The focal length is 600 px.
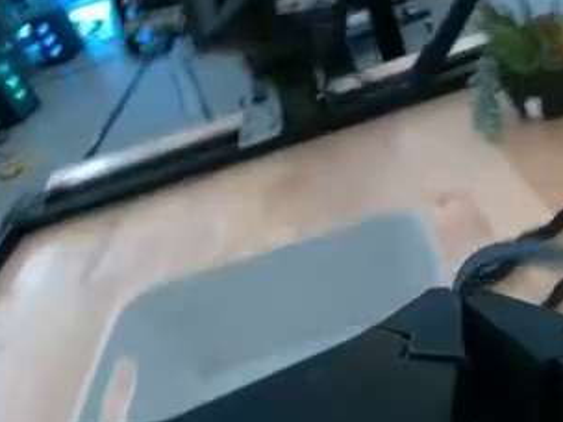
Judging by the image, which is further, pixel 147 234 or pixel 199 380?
pixel 147 234

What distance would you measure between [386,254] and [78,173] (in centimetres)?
57.1

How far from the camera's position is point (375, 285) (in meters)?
0.391

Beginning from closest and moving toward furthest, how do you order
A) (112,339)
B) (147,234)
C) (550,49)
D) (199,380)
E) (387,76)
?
(112,339)
(199,380)
(550,49)
(147,234)
(387,76)

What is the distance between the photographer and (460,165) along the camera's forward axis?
53.3cm

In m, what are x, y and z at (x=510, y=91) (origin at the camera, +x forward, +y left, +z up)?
(0.546, -0.218, 0.115)

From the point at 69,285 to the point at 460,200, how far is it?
0.380m

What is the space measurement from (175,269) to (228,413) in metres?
0.525

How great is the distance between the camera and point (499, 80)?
0.552 meters

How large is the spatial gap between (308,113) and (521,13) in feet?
0.919

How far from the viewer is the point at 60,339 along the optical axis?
0.544 m

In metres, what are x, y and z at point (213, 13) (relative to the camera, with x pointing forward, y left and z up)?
(0.443, 0.046, 0.141)

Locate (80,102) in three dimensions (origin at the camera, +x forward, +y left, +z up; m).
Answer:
(4.344, 1.321, 0.732)

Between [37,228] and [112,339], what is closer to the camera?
[112,339]

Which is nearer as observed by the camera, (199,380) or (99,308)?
(199,380)

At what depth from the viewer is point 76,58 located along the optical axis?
484.4 centimetres

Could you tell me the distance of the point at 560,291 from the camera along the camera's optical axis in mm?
353

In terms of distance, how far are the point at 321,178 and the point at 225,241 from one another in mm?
115

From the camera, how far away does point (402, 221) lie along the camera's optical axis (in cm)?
36.1

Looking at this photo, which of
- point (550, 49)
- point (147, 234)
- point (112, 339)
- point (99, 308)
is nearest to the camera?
point (112, 339)

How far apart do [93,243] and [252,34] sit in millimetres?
325

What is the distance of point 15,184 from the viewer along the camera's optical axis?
3.624 m

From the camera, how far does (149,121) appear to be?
139.33 inches
